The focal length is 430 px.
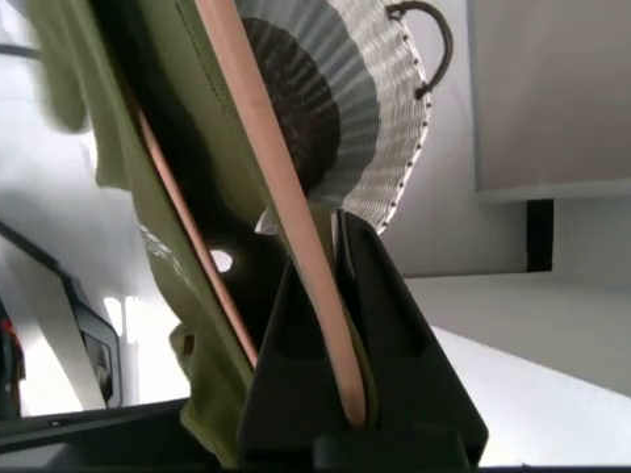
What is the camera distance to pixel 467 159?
51.75 inches

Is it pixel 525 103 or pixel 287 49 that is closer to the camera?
pixel 287 49

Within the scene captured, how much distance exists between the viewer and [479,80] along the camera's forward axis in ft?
4.202

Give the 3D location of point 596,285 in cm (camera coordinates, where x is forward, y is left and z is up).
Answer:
(113.0, -73.1, -12.8)

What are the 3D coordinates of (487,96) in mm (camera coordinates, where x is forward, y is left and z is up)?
(1264, -502, 412)

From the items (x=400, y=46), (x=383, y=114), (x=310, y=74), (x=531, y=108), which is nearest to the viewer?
(x=400, y=46)

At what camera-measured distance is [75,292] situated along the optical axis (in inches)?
27.89

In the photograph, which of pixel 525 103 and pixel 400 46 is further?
pixel 525 103

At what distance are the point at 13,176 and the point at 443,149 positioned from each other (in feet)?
3.620

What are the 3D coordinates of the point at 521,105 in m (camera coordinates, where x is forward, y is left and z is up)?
(1.174, -0.559, 0.357)

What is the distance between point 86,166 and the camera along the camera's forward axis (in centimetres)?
88.9

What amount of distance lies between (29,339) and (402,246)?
0.928 metres

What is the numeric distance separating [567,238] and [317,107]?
2.784 ft

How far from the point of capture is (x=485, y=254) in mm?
1365

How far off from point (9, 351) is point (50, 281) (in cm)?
17.8

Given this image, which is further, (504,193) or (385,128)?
(504,193)

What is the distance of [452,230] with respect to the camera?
1309 mm

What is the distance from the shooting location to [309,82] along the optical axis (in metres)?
0.972

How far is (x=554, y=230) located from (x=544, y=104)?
0.413 metres

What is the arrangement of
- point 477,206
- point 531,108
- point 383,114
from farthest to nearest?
point 477,206 → point 531,108 → point 383,114

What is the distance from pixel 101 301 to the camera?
0.925 metres

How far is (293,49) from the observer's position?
36.71 inches

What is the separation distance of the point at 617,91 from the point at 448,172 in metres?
0.443
